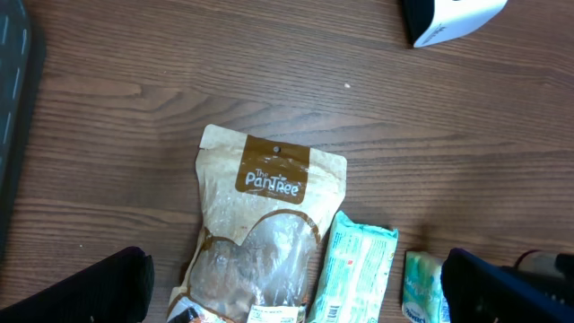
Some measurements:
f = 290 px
(1) Of the two ends of the x-interval covering the PanTree snack pouch at (273, 183) and the teal packet at (361, 248), which, right or left, is set by the teal packet at (361, 248)?
Solution: Right.
(2) Seen from the wrist camera, if a straight sideways move brings the gripper against the barcode at (334, 309), which side of the barcode at (334, 309), left or right, gets touched?
Solution: Left.
(3) If the teal packet at (361, 248) is tapped gently on its left side as the camera sees it, so it shifts a bit, are the PanTree snack pouch at (273, 183) and the teal packet at (361, 248) further apart or closer together afterwards?
Solution: Further apart.
